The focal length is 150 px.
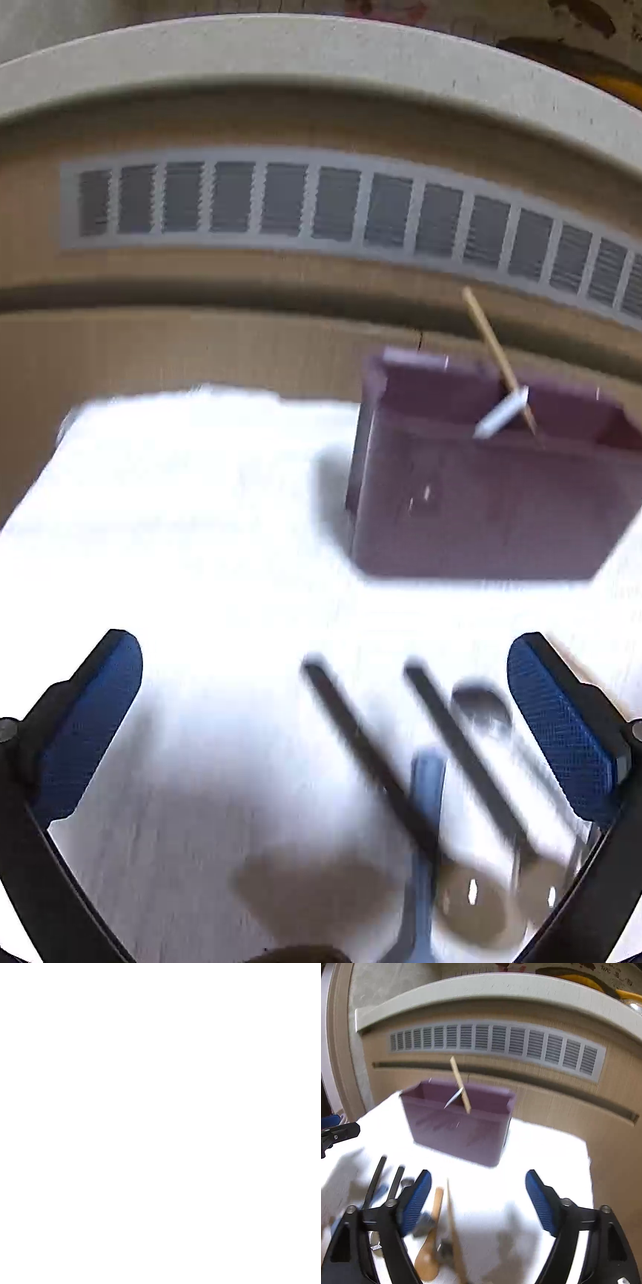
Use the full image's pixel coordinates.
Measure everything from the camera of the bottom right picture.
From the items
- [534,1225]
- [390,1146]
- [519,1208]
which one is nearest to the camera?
[534,1225]

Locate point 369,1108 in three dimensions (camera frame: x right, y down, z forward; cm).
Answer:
(-52.3, -7.7, 56.8)

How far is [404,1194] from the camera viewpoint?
77mm

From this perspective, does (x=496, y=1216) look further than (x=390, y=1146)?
No

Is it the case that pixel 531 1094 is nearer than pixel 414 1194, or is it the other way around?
pixel 414 1194

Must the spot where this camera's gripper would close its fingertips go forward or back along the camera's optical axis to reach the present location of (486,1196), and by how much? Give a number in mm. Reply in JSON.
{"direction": "forward", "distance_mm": 78}

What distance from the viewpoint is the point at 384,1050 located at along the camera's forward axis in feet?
1.332

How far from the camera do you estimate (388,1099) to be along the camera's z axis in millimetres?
436

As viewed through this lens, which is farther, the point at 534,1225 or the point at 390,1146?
the point at 390,1146

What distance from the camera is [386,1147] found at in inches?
10.60

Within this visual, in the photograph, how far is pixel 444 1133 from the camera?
0.772 feet

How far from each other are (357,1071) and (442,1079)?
0.429m

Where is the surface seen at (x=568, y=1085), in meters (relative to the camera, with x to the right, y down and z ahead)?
(0.182, -0.080, 0.274)

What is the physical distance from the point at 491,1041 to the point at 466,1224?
0.332m

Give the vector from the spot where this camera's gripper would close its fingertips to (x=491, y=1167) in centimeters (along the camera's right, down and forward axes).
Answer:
(1.8, 3.1, 12.0)

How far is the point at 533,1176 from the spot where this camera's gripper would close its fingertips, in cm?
4.8

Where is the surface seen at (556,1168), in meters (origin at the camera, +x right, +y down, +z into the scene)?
(0.138, 0.082, 0.246)

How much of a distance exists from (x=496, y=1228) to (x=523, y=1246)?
4.7cm

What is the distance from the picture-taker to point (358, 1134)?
14.3 cm

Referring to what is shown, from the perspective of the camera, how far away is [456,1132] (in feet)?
0.732

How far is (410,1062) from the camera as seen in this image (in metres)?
0.400

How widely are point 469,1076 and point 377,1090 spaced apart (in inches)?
17.83

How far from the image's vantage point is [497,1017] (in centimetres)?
25.4

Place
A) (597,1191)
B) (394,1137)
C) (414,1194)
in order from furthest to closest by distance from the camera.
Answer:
(597,1191), (394,1137), (414,1194)

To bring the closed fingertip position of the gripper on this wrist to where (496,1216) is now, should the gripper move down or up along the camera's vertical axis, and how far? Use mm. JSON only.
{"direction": "down", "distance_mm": 84}

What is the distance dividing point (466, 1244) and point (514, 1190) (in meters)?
0.110

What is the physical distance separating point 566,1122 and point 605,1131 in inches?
4.35
